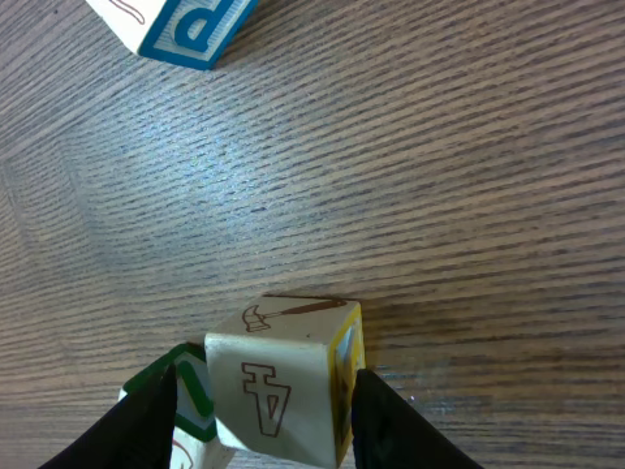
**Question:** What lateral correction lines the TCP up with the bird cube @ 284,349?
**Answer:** Right: 5 mm

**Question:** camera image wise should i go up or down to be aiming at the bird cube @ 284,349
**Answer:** Up

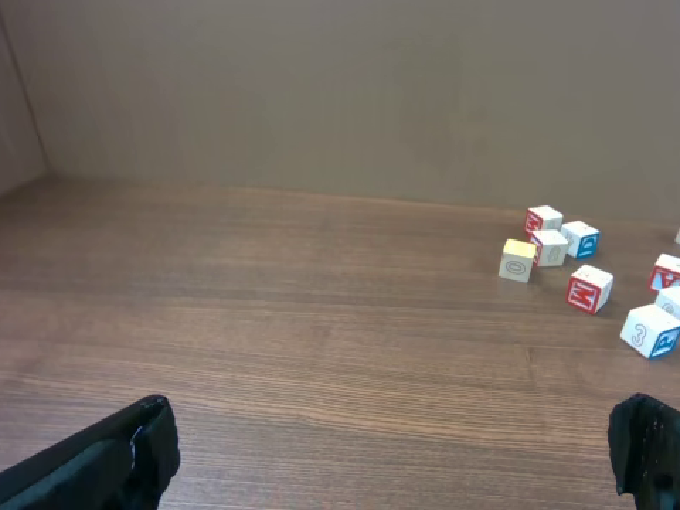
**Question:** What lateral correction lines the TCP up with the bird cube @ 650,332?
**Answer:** Right: 199 mm

